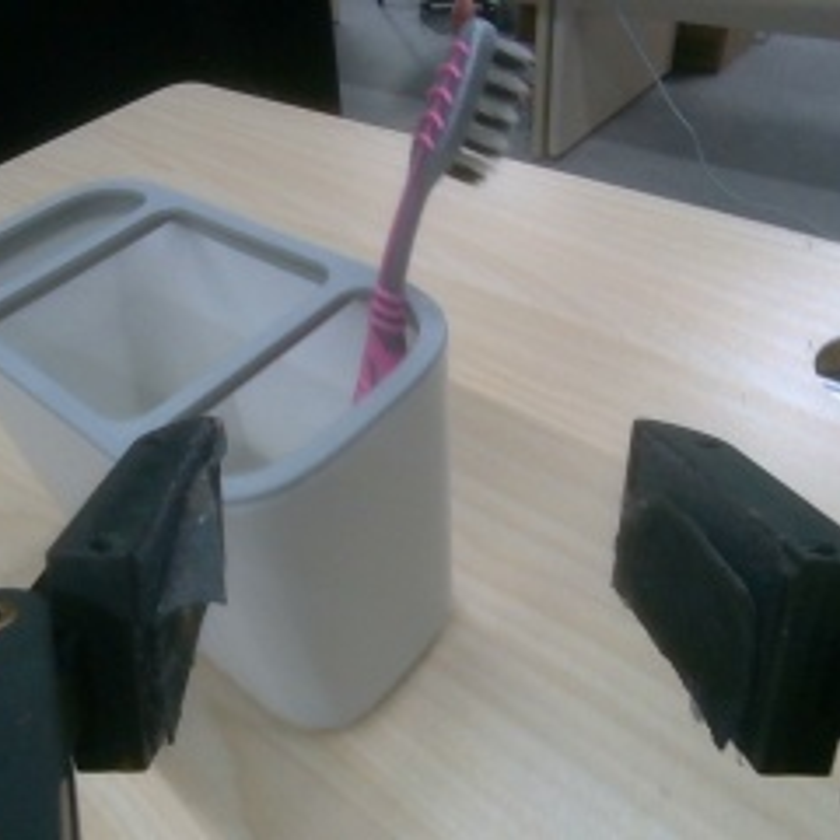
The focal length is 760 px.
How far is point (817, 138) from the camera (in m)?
1.71
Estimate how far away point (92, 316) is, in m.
0.23
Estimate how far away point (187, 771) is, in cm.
22.1
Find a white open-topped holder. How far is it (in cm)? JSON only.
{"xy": [134, 309], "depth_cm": 25.0}
